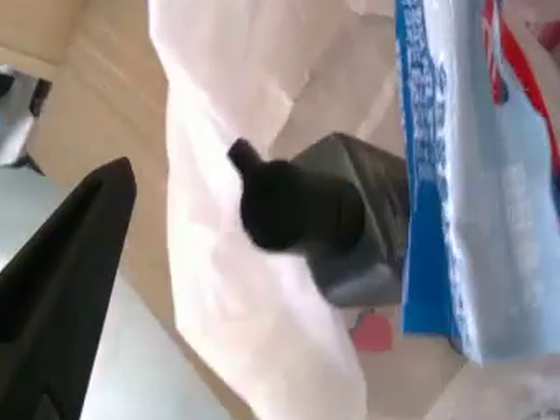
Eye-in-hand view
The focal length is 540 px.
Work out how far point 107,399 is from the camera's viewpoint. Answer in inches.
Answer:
62.3 inches.
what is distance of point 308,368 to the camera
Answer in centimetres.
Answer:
24.3 centimetres.
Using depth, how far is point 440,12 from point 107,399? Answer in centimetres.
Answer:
166.3 centimetres.
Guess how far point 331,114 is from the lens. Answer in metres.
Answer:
0.322 metres.
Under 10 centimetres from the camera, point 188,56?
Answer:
No.
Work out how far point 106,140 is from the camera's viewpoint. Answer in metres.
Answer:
0.470 metres.
